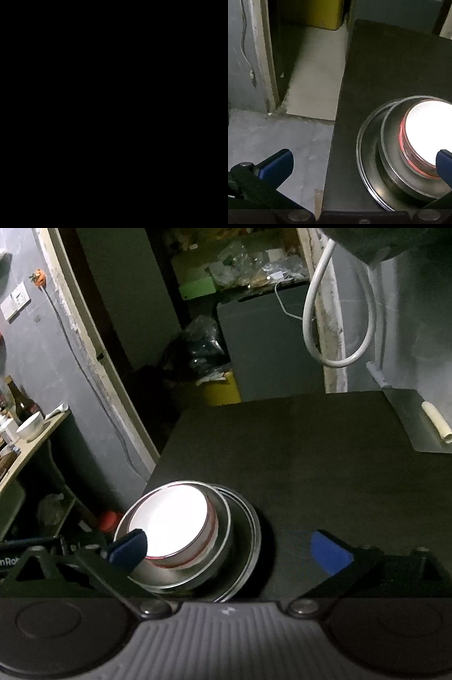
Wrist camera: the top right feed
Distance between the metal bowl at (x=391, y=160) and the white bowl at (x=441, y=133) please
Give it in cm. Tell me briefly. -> That's roughly 5.7 cm.
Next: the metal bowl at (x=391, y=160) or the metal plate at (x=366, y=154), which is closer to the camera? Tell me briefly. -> The metal bowl is closer.
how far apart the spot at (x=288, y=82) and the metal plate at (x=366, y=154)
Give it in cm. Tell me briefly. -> roughly 110.4 cm
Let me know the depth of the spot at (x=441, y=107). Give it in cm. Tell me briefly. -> It's roughly 21.7 cm from the lens.
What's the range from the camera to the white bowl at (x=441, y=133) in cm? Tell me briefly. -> 19.7 cm from the camera.
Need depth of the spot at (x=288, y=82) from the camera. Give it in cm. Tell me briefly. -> That's 125.8 cm.
